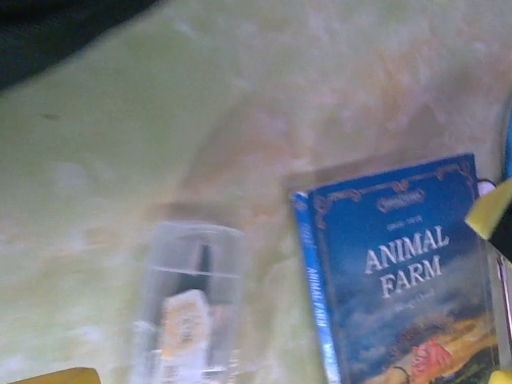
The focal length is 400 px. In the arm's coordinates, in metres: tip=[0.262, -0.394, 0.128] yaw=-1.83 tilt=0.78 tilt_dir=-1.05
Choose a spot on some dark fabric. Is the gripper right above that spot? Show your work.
Dark fabric: pixel (15, 36)
Where the gripper would land: (170, 309)
Gap right in the picture: about -0.058 m
Gap up in the picture: about 0.105 m
Picture right, in the arm's axes = (cos(yaw), sin(yaw)) = (cos(-1.83), sin(-1.83)) = (-0.256, -0.967)
Picture up, in the arm's axes = (-sin(yaw), cos(yaw)) = (0.967, -0.256)
Move = gap right * picture right + gap up * picture up = -0.058 * (-0.256, -0.967) + 0.105 * (0.967, -0.256) = (0.116, 0.029) m
Target = tip + move = (0.262, -0.394) + (0.116, 0.029) = (0.378, -0.365) m
Length of the move = sqrt(0.116^2 + 0.029^2) = 0.120 m
Lined up (within 0.02 m)? 0.120 >= 0.02, so no
